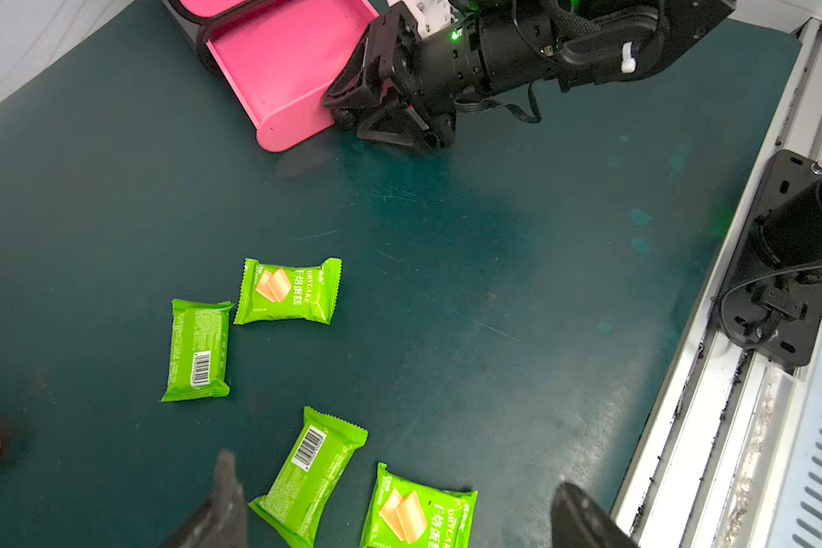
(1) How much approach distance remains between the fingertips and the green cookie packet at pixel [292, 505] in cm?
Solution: 11.0cm
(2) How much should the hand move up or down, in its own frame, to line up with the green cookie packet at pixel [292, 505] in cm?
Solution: down: 15.8cm
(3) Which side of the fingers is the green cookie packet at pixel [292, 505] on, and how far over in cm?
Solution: left: 7.3cm
